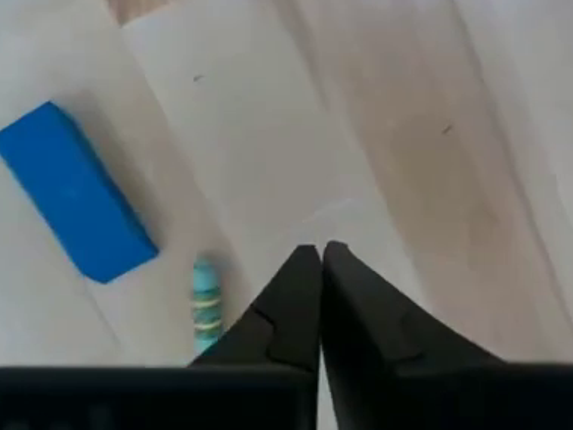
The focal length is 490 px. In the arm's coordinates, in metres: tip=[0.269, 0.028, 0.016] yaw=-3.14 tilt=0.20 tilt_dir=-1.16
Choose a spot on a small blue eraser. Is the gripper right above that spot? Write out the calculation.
Small blue eraser: pixel (43, 144)
Where the gripper would land: (318, 234)
Error right in the picture ≈ -0.073 m
Error up in the picture ≈ 0.024 m
Picture right, in the arm's axes = (cos(yaw), sin(yaw)) = (cos(-3.14), sin(-3.14)) = (-1.000, -0.002)
Picture up, in the arm's axes = (-sin(yaw), cos(yaw)) = (0.002, -1.000)
Move = error right × picture right + error up × picture up = -0.073 × (-1.000, -0.002) + 0.024 × (0.002, -1.000) = (0.073, -0.024) m
New position = tip + move = (0.269, 0.028) + (0.073, -0.024) = (0.342, 0.004) m
Distance to move = √(0.073² + (-0.024)²) = 0.077 m
Lined up (within 0.02 m)? 0.077 ≥ 0.02, so no
